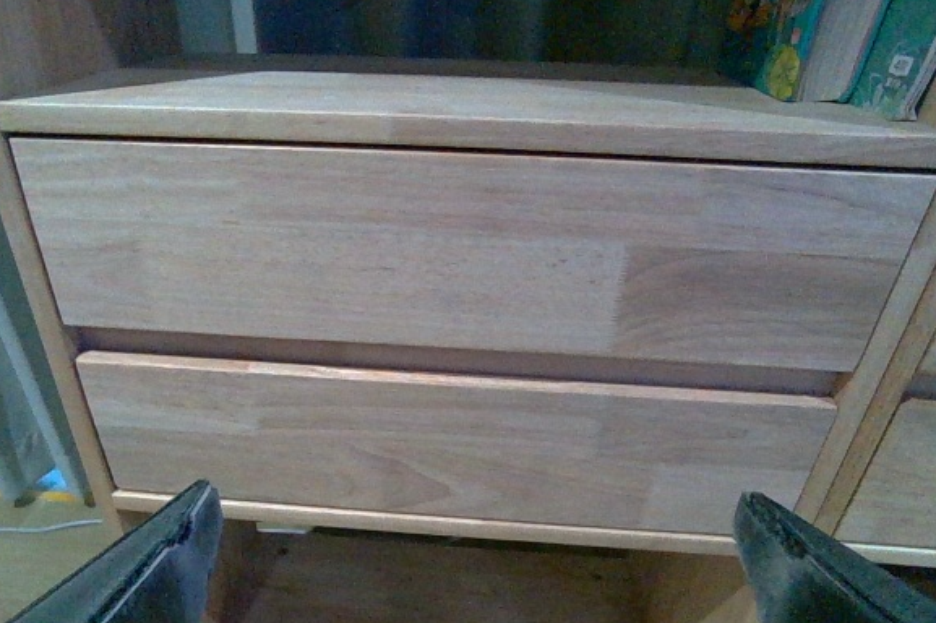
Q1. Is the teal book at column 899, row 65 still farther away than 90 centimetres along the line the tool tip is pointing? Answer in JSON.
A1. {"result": false}

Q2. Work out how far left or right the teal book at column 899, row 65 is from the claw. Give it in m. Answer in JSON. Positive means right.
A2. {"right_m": 0.281}

